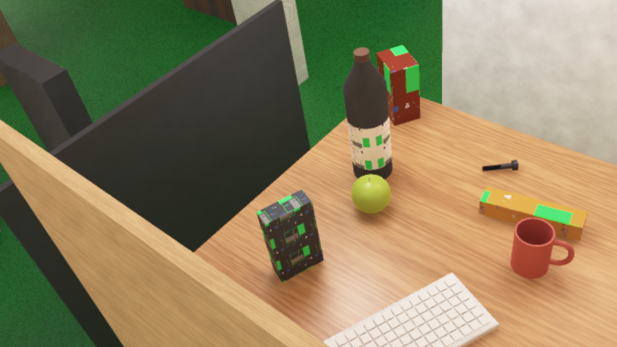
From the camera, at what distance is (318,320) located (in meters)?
1.102

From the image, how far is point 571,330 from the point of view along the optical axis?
3.340 ft

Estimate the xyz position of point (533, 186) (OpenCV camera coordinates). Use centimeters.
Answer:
(46.7, 2.8, 126.2)

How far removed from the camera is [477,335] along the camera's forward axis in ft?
3.351

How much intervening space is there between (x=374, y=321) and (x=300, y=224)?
21.6 centimetres

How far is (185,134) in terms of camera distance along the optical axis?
62.75 inches

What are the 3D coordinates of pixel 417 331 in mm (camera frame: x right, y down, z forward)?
(187, 271, 1038)

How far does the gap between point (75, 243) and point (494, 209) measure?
0.781 metres

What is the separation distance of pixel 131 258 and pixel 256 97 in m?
1.122

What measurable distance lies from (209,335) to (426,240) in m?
0.647

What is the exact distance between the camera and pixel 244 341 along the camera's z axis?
56.8 centimetres

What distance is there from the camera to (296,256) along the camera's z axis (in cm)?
115.2

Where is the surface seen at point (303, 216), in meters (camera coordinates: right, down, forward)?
(-0.010, 0.077, 1.095)

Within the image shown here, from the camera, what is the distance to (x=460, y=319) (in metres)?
1.043

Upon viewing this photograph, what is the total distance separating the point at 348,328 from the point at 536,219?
1.272 ft

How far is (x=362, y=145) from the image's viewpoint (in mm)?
1268

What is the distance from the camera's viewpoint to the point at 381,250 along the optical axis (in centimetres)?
119.8

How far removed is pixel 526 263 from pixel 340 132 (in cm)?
57.0
